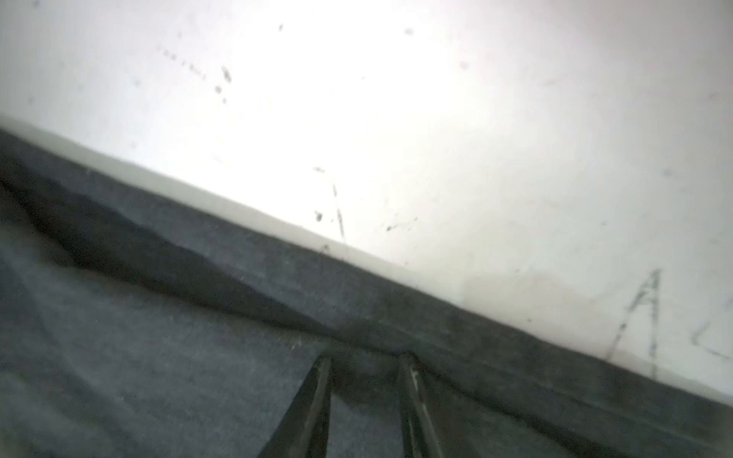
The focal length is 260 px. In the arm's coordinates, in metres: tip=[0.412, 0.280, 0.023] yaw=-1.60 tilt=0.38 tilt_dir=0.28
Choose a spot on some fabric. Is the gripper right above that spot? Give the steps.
Fabric: at (171, 318)
Spot straight below the gripper: (364, 373)
Gap right in the picture ≈ -0.075 m
Gap up in the picture ≈ 0.017 m
Picture right, in the arm's axes = (cos(yaw), sin(yaw)) = (cos(-1.60), sin(-1.60)) = (-0.029, -1.000)
Picture up, in the arm's axes = (-sin(yaw), cos(yaw)) = (1.000, -0.029)
Move = gap right * picture right + gap up * picture up = -0.075 * (-0.029, -1.000) + 0.017 * (1.000, -0.029) = (0.019, 0.075) m
New position = tip + move = (0.412, 0.280) + (0.019, 0.075) = (0.431, 0.355) m
Length of the move = sqrt(0.019^2 + 0.075^2) = 0.077 m
Lined up (within 0.02 m)? 0.077 >= 0.02, so no
